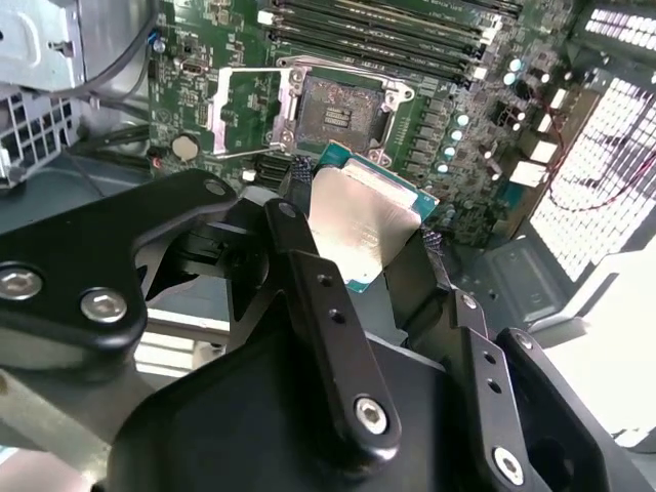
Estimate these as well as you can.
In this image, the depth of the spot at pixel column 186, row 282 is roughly 10cm.
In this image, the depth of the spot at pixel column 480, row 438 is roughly 7cm.
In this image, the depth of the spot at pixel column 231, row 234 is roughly 10cm.
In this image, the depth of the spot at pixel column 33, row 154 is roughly 28cm.
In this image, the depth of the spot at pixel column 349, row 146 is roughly 32cm.
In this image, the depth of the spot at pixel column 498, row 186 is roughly 34cm.
